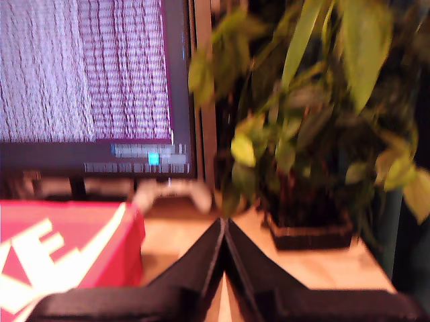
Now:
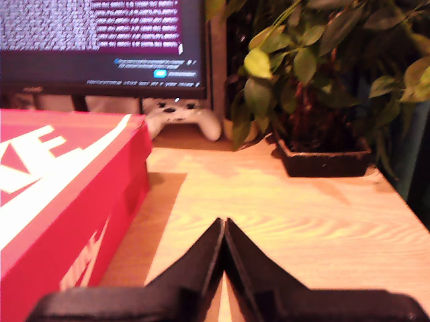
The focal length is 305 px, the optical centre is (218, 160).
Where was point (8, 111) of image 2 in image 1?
[8, 205]
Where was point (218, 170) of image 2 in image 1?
hidden
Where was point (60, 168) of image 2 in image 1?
[59, 276]
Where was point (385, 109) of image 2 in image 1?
[361, 192]
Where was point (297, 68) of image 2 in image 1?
[279, 158]
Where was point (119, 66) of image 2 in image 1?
[116, 155]
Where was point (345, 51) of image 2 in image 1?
[320, 141]
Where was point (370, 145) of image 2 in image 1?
[352, 218]
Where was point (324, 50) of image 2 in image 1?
[301, 143]
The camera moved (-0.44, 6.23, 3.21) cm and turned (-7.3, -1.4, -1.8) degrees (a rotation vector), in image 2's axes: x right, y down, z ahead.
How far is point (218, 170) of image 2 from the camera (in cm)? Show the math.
Match in image 1: hidden, so can't triangulate
Depth ≈ 49.0 cm
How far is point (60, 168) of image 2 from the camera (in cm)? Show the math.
Match in image 1: (59, 276)
Lens distortion: small
Corrected for the turn = (59, 276) rotated by (7.3, 1.4, 1.8) degrees = (71, 228)
Disparity in y = 228 − 168 = 60 px
Pixels from centre = 228 − 160 = 68 px
Depth = (focal length × move down − pixels from centre × move ahead) ÷ disparity = (305 × 6.23 − 68 × 3.21) ÷ 60 = (1900.15 − 218.28) ÷ 60 = 1681.87 ÷ 60 = 28.0 cm
